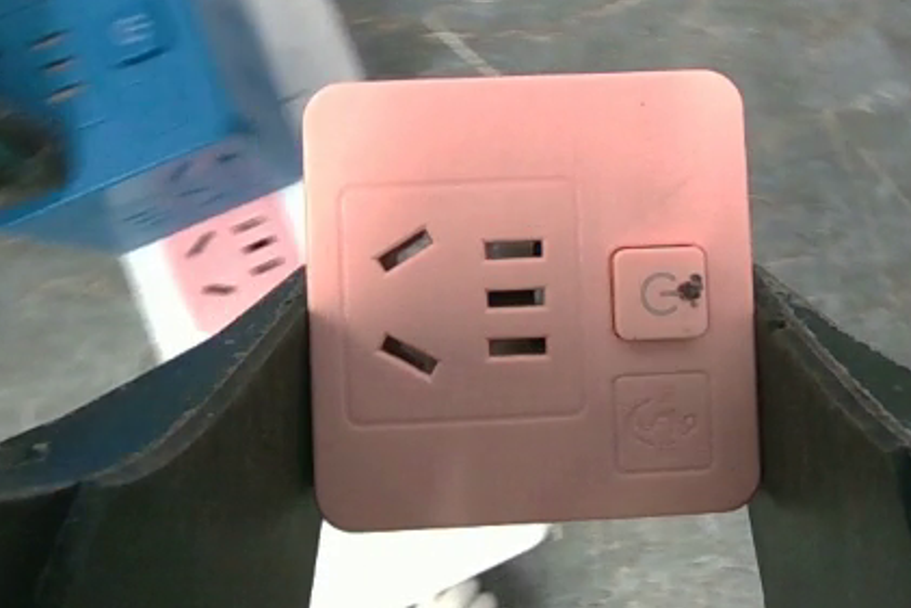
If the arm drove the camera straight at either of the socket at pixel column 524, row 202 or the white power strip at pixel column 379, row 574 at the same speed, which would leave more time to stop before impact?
The white power strip

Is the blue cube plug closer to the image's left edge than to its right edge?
Yes

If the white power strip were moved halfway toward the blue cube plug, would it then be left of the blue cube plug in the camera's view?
No

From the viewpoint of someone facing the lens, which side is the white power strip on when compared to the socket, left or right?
Right

